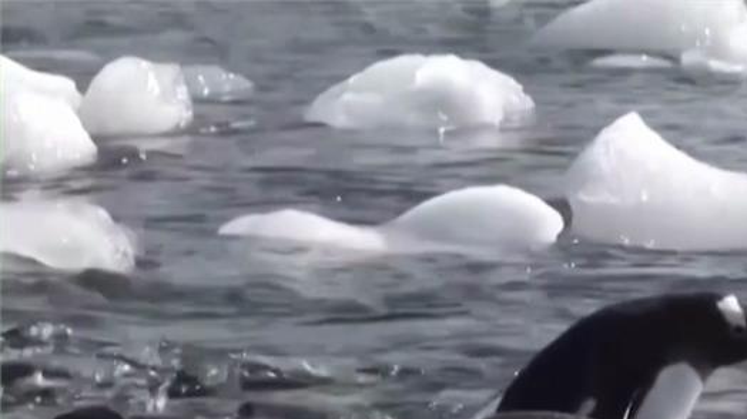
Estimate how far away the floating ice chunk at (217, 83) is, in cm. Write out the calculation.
Edges: (186, 83), (254, 83)
Real span ≈ 27.9 cm
Apparent span = 254 - 186 = 68 px
Focal length ≈ 5710 px
Distance = focal length × real span / apparent span = 5710 × 27.9 / 68 = 2342.8 cm
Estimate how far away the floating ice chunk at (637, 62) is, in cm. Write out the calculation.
Edges: (590, 62), (673, 62)
Real span ≈ 35.7 cm
Apparent span = 673 - 590 = 83 px
Distance = focal length × real span / apparent span = 5710 × 35.7 / 83 = 2456.0 cm
